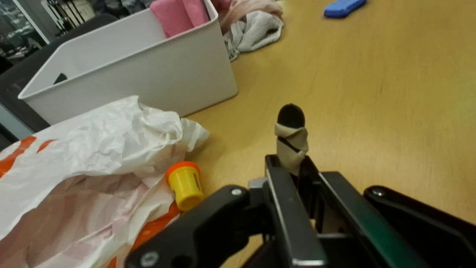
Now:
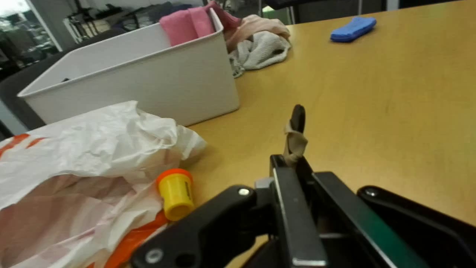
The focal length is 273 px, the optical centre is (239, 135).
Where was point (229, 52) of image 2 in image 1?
[223, 34]
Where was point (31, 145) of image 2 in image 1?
[42, 149]
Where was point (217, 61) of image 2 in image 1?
[215, 50]
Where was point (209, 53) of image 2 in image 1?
[205, 43]
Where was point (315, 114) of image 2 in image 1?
[312, 96]
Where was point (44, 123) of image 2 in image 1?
[48, 123]
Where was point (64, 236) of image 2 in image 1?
[82, 232]
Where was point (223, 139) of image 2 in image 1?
[225, 127]
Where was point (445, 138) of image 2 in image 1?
[437, 116]
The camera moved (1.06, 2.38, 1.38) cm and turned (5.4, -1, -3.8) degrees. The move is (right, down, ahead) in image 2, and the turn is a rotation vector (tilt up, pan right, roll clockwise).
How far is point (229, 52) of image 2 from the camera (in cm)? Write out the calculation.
Same point in image 1: (223, 34)
Lens distortion: small
With the camera's turn undone = (223, 34) rotated by (-5.4, 1, 3.8) degrees = (234, 62)
Parallax in y = 62 - 52 = 10 px
Pixels from centre = 62 - 135 = -73 px
Depth = (focal length * move down - pixels from centre * move ahead) / parallax = (273 * 2.38 - (-73) * 1.38) / 10 = (649.74 - (-100.74)) / 10 = 750.48 / 10 = 75.0 cm
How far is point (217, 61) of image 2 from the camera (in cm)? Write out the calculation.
Same point in image 1: (215, 50)
Lens distortion: small
With the camera's turn undone = (215, 50) rotated by (-5.4, 1, 3.8) degrees = (225, 76)
Parallax in y = 76 - 61 = 15 px
Pixels from centre = 76 - 135 = -59 px
Depth = (focal length * move down - pixels from centre * move ahead) / parallax = (273 * 2.38 - (-59) * 1.38) / 15 = (649.74 - (-81.42)) / 15 = 731.16 / 15 = 48.7 cm
